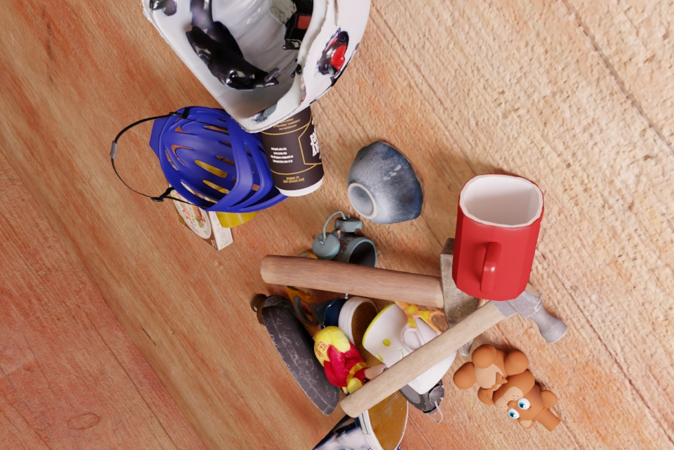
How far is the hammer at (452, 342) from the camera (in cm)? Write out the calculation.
Edge pixels: (340, 407), (565, 324)
True size across the line of sight: about 29.0 cm
Size in the image = sqrt((565 - 340)^2 + (407 - 324)^2) = 240 px
Focal length: about 630 px
Distance from the camera = focal length * true size / size in the image = 630 * 29.0 / 240 = 76.1 cm
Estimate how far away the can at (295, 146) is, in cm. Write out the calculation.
Edge pixels: (285, 119), (306, 194)
True size across the line of sight: about 10.3 cm
Size in the image = sqrt((306 - 285)^2 + (194 - 119)^2) = 78 px
Distance from the camera = focal length * true size / size in the image = 630 * 10.3 / 78 = 83.2 cm
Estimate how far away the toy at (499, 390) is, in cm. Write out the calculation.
Edge pixels: (463, 364), (560, 422)
True size across the line of sight: about 13.7 cm
Size in the image = sqrt((560 - 463)^2 + (422 - 364)^2) = 113 px
Distance from the camera = focal length * true size / size in the image = 630 * 13.7 / 113 = 76.4 cm
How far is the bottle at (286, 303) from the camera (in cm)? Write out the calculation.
Edge pixels: (250, 307), (317, 322)
True size across the line of sight: about 13.0 cm
Size in the image = sqrt((317 - 250)^2 + (322 - 307)^2) = 69 px
Distance from the camera = focal length * true size / size in the image = 630 * 13.0 / 69 = 118.7 cm
